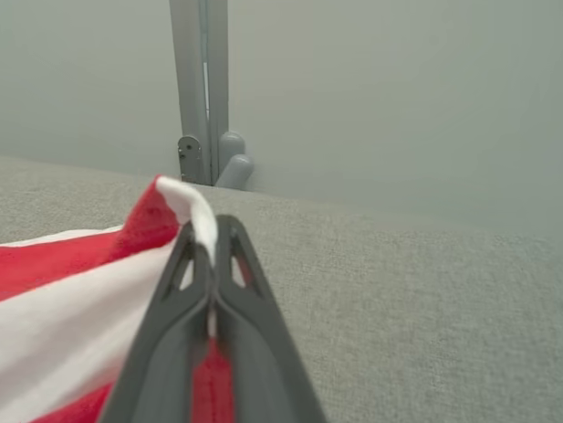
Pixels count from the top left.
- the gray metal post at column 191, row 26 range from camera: 57 cm
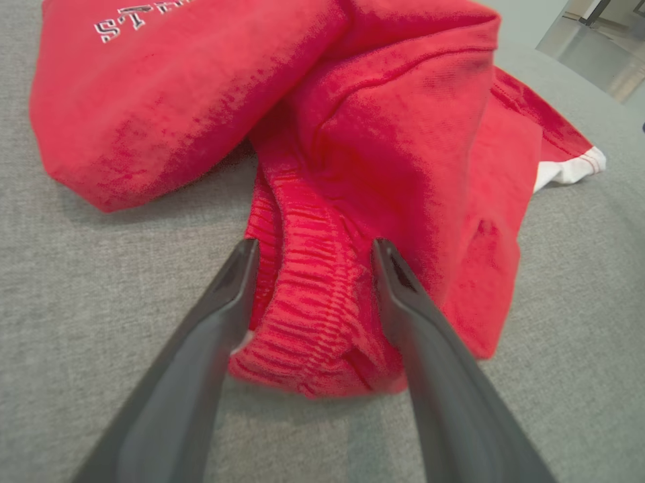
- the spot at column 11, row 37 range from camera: 16 cm
